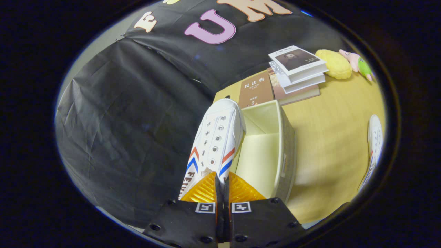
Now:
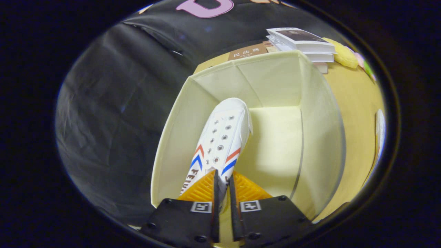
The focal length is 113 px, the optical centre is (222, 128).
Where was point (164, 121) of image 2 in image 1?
[191, 143]
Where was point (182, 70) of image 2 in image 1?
[203, 98]
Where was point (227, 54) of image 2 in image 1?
[239, 85]
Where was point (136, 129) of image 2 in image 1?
[166, 149]
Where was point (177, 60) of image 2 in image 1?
[198, 89]
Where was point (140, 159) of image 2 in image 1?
[168, 174]
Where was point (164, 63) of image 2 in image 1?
[187, 92]
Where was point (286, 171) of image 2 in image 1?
hidden
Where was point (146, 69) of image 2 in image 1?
[172, 97]
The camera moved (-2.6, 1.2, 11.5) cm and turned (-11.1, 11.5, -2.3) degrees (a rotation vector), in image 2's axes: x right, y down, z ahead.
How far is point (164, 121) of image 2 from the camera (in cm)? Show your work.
In image 1: (191, 143)
Lens distortion: too large to triangulate
Depth ≈ 67.4 cm
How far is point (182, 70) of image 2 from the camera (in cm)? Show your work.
In image 1: (203, 98)
Lens distortion: too large to triangulate
Depth ≈ 68.7 cm
